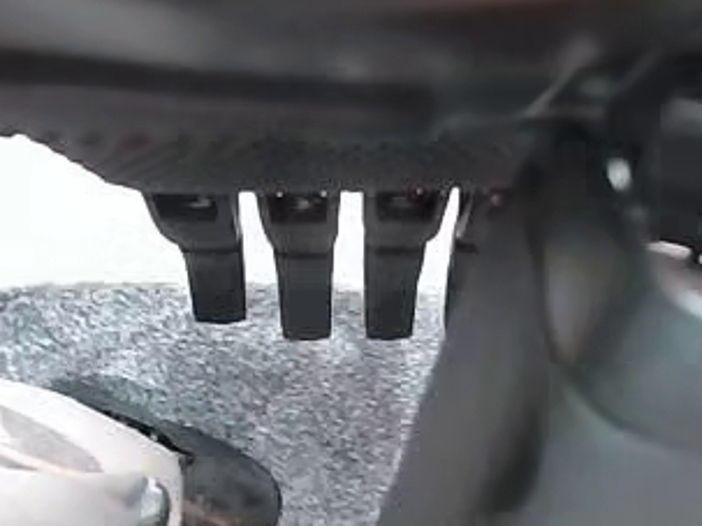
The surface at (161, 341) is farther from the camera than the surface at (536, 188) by 476 millimetres.
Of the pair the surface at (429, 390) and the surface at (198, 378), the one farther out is the surface at (198, 378).
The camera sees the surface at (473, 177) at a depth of 78 millimetres.
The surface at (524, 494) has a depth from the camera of 61 millimetres.
